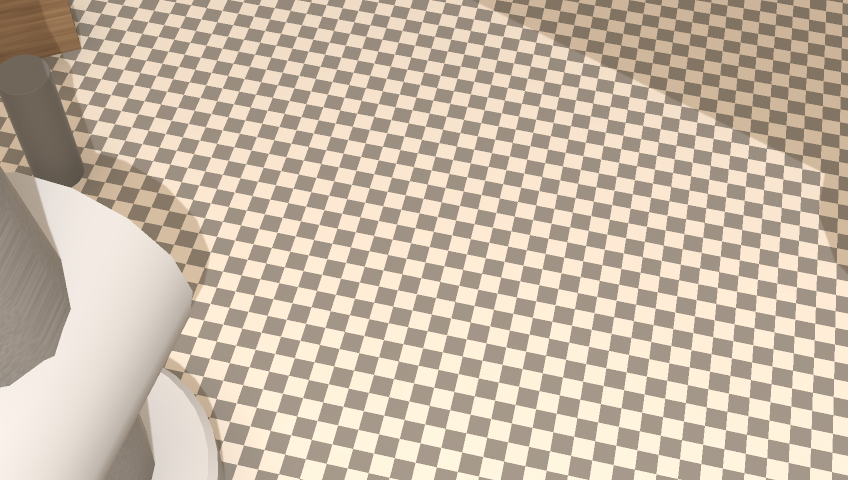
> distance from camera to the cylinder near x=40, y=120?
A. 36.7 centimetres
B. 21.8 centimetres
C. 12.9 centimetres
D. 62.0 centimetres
D
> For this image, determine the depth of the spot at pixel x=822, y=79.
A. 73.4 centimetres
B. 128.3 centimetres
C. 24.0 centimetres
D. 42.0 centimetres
A
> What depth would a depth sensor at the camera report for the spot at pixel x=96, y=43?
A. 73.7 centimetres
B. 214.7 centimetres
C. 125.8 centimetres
A
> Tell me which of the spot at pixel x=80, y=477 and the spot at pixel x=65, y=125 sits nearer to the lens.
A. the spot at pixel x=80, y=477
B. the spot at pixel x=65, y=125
A
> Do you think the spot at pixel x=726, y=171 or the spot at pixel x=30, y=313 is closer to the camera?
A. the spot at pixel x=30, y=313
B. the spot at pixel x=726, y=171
A
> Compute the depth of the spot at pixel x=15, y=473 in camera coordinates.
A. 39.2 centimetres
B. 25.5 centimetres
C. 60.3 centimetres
A
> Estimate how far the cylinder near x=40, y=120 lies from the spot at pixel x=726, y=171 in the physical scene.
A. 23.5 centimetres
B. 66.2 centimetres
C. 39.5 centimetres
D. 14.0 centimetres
C
